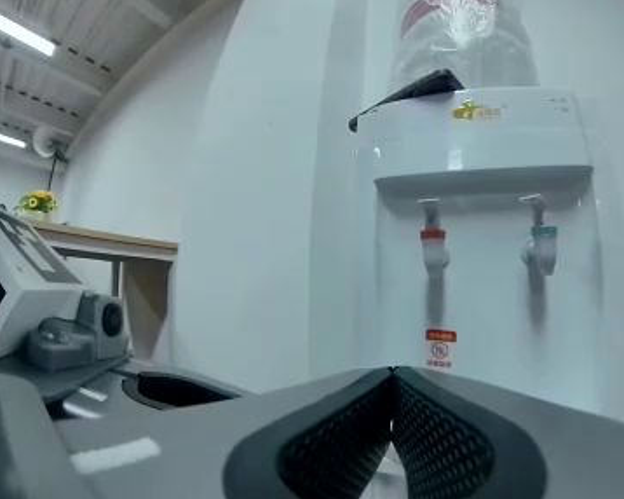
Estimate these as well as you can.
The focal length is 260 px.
Q1. Which one's nearer, point <610, 304> or point <434, 79>?
1) point <610, 304>
2) point <434, 79>
A1. 1)

Q2. How far does the camera sit from point <555, 129>?
1) 17.5 cm
2) 59.1 cm
3) 39.4 cm
4) 26.2 cm
A2. 1)

Q3. which of point <466, 300> and point <412, 21> does the camera see from farther away
1) point <412, 21>
2) point <466, 300>
A3. 1)

Q4. I want to know how far the red tap at <434, 236> is from the camera.
1) 10.5 cm
2) 47.7 cm
3) 22.4 cm
4) 101.6 cm
A4. 3)

Q5. What is the distance between the red tap at <434, 236> and point <555, 129>, measured point to point?
1) 10.7 cm
2) 17.5 cm
A5. 2)

Q6. how far between point <455, 220> and point <412, 21>
1) 111.2 cm
2) 54.0 cm
3) 37.6 cm
4) 77.5 cm
A6. 3)

Q7. Would you say point <455, 220> sits under 15 cm away from the camera?
1) No
2) Yes
A7. 1)

Q8. What distance is point <485, 269> from the camera at?
1) 23.5 cm
2) 57.7 cm
3) 36.8 cm
4) 15.0 cm
A8. 1)

